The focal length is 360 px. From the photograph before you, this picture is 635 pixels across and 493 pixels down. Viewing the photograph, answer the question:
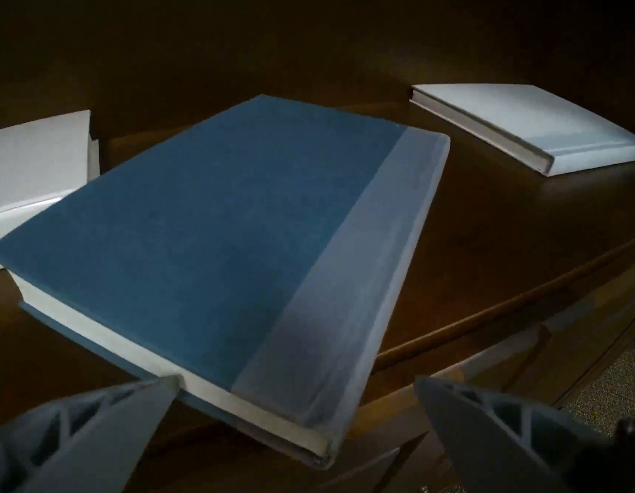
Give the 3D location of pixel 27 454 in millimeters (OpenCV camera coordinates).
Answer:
(-57, 40, 56)

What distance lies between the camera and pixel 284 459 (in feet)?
0.404

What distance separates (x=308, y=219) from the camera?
0.159 m

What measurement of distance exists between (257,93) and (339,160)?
18.5 centimetres

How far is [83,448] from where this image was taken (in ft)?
0.202

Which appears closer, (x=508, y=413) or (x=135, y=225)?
(x=508, y=413)

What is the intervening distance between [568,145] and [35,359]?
423 mm

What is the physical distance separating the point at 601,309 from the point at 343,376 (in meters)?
0.214

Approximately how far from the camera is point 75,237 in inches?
5.54

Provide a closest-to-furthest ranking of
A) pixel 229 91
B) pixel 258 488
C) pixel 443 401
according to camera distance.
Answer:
pixel 443 401
pixel 258 488
pixel 229 91

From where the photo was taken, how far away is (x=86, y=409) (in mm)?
72

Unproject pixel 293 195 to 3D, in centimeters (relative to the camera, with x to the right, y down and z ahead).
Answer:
(-1.1, -2.5, 17.4)

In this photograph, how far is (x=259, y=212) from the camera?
0.159 m

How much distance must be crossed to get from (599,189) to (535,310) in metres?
0.193

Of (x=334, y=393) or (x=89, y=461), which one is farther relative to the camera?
(x=334, y=393)

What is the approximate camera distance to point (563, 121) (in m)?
0.381

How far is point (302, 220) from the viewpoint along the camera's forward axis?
0.519ft

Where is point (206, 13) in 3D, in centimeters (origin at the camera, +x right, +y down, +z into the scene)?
(-9.0, -19.5, 28.5)

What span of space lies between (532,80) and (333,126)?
16.85 inches

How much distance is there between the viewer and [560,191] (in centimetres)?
28.5

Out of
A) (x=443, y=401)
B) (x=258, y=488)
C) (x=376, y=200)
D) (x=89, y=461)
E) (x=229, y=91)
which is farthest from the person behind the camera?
(x=229, y=91)

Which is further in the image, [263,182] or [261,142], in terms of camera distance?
[261,142]

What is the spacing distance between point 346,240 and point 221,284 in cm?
5.5
